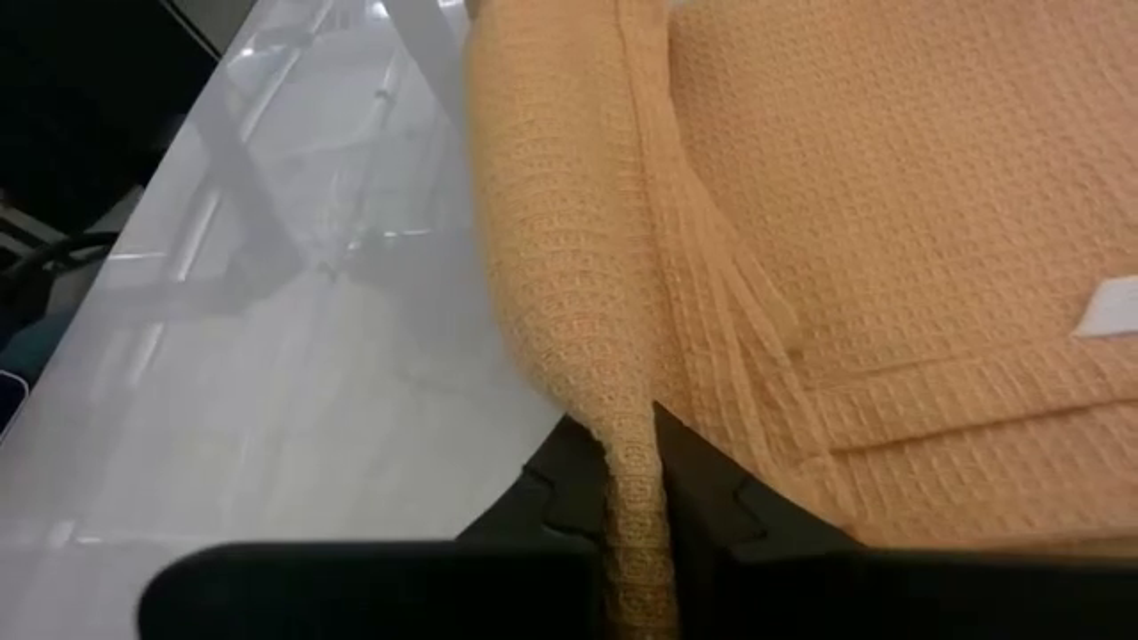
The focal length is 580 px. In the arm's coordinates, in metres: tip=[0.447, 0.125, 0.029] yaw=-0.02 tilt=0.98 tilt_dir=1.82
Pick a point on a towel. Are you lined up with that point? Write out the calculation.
Towel: pixel (626, 418)
Spot straight below the gripper: (627, 420)
Gap right in the image ≈ 0.005 m
Gap up in the image ≈ -0.008 m
Image right, in the arm's axes = (cos(yaw), sin(yaw)) = (cos(-0.02), sin(-0.02)) = (1.000, -0.020)
Image up, in the arm's axes = (-sin(yaw), cos(yaw)) = (0.020, 1.000)
Move = gap right × image right + gap up × image up = 0.005 × (1.000, -0.020) + (-0.008) × (0.020, 1.000) = (0.005, -0.008) m
Goal = tip + move = (0.447, 0.125) + (0.005, -0.008) = (0.452, 0.117) m
Length of the move = √(0.005² + (-0.008)²) = 0.009 m
Lined up (within 0.02 m)? 0.009 < 0.02, so yes
